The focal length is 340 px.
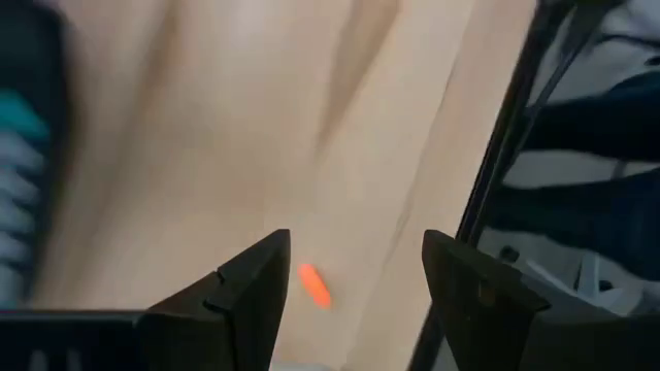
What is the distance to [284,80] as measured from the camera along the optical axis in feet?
0.68

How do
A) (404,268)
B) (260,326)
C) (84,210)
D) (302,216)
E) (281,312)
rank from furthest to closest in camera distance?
1. (404,268)
2. (302,216)
3. (84,210)
4. (281,312)
5. (260,326)

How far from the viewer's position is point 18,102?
139 millimetres

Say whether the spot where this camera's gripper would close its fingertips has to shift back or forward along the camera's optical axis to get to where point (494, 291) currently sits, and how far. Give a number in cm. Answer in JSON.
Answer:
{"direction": "back", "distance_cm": 4.0}

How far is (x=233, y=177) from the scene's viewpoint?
202 millimetres

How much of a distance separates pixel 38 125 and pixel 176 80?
0.221 ft

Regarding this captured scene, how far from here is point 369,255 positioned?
0.24 metres

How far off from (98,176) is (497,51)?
29.1cm

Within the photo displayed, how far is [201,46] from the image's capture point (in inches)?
7.44

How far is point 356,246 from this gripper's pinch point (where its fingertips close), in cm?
12.9

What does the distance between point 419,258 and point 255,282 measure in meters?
0.21

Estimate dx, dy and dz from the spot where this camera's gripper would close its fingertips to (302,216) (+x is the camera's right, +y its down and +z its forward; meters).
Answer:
(-0.029, 0.000, 0.111)

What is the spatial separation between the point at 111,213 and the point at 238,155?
0.248 ft

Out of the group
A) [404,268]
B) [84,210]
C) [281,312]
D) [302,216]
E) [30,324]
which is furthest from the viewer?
[404,268]

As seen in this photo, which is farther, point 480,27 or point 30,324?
point 480,27

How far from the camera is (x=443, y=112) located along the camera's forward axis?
252mm

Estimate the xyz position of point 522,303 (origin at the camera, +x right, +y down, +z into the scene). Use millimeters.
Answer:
(36, 22, 62)

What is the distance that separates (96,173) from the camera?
6.93 inches

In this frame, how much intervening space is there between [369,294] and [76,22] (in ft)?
0.78

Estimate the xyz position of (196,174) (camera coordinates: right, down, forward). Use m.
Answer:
(-0.079, -0.008, 0.195)

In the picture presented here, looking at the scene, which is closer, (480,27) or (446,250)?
(446,250)

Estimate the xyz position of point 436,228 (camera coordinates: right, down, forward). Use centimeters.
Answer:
(8.2, 3.1, 26.0)

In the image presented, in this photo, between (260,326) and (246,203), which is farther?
(246,203)

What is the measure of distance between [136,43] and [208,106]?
1.88 inches

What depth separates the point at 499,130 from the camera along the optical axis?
0.27m

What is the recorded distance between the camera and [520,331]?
6.2 cm

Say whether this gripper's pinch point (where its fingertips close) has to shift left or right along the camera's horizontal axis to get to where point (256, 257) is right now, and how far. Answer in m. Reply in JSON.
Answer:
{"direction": "left", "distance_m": 0.029}
